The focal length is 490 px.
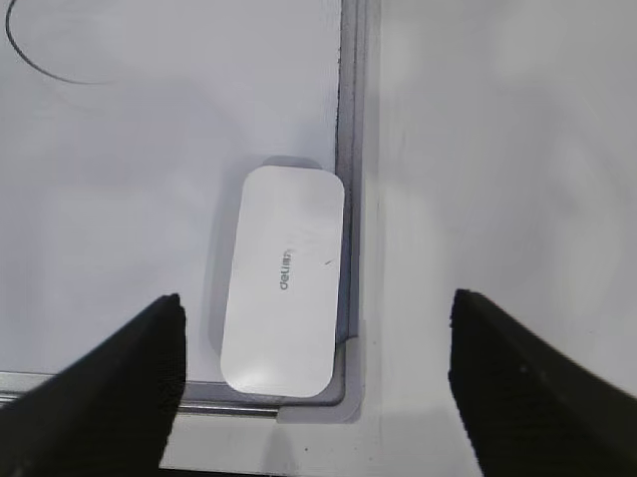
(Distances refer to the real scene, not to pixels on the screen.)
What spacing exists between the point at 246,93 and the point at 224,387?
0.20m

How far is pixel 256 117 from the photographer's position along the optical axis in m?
0.34

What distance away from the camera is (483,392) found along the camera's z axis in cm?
10.2

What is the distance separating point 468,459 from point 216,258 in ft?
0.64

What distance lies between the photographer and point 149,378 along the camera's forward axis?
9.8 centimetres

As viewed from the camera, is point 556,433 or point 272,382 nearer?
point 556,433

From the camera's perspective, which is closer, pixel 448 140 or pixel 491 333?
pixel 491 333

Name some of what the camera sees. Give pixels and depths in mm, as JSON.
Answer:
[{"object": "eraser", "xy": [282, 280], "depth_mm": 278}]

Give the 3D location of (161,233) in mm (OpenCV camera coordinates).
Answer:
(-101, -3, 318)

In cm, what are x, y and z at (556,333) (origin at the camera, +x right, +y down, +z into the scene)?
(15.0, 6.0, 31.5)

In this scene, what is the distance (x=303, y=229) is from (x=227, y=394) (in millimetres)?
105

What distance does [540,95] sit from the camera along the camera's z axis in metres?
0.35

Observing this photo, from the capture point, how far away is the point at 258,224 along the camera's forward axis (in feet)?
0.95

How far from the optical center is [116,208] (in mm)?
321

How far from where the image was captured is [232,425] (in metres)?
0.30

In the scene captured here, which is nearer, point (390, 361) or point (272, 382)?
point (272, 382)

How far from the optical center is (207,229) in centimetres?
31.9

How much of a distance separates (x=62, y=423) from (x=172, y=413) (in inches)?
1.72
